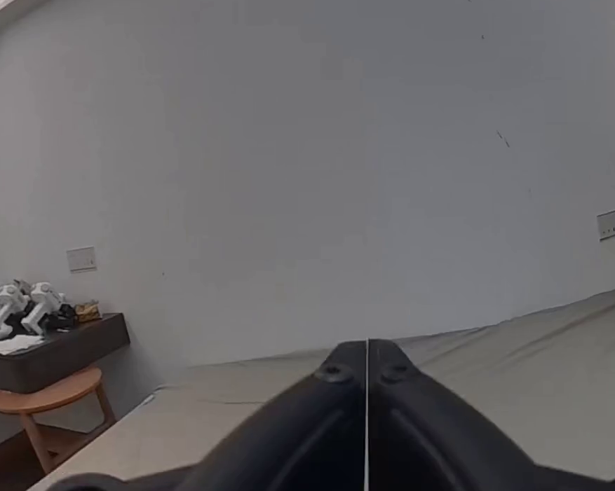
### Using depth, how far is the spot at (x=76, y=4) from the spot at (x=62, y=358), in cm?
162.3

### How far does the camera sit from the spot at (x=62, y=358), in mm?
1256

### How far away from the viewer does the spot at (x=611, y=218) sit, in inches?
46.6

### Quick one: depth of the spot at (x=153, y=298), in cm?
159.3

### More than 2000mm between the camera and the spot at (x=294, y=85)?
No.

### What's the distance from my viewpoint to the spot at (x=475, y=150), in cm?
126.6

